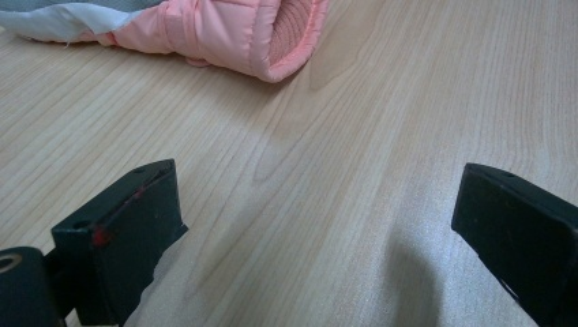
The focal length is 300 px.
What depth would a depth sensor at the camera report for the point at column 138, row 151? Around 0.137 m.
I'd like the distance from the camera to the point at column 462, row 83. Around 0.152 m.
How far away does the point at column 487, row 245 sit from the point where this was shot? Around 0.078 m.
what is distance between the point at column 443, row 170 and the point at column 464, row 138 Around 0.022 m.
From where the camera stands, is the point at column 316, row 233 or the point at column 160, row 150 closer? The point at column 316, row 233.
please estimate depth for the point at column 443, row 170 Around 0.127 m.
